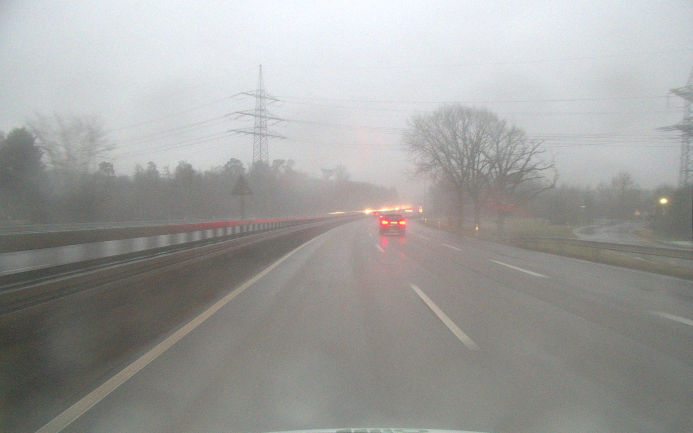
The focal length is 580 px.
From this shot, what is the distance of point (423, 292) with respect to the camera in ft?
38.6

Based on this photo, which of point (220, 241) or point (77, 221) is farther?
point (77, 221)

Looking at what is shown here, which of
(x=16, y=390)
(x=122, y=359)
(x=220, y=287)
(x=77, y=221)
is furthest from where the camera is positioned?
(x=77, y=221)

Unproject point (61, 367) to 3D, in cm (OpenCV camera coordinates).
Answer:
(-279, 142, 561)

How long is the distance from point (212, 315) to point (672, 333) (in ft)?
21.7

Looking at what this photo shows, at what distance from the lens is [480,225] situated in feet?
156

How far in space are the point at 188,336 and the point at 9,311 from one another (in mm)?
2275

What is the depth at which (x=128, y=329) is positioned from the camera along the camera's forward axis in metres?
7.39

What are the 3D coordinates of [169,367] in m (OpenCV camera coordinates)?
(-1.84, 1.48, 5.86)

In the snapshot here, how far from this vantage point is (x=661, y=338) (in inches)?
305

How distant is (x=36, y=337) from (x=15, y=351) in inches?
49.3

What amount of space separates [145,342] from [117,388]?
5.59 feet

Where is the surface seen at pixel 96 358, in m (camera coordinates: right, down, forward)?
(-2.61, 1.41, 5.95)

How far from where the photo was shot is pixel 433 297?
11144 millimetres

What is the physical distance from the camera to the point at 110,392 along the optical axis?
5018 mm

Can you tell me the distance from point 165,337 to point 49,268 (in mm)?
1571

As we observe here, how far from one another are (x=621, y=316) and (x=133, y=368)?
7.44 meters

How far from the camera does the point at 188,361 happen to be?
19.9 ft

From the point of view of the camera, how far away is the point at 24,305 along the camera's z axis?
232 inches

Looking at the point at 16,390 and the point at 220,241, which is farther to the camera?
the point at 220,241

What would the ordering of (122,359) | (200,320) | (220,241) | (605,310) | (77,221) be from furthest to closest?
1. (77,221)
2. (220,241)
3. (605,310)
4. (200,320)
5. (122,359)

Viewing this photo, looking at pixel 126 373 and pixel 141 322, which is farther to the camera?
pixel 141 322

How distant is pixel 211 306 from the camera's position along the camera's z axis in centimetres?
947
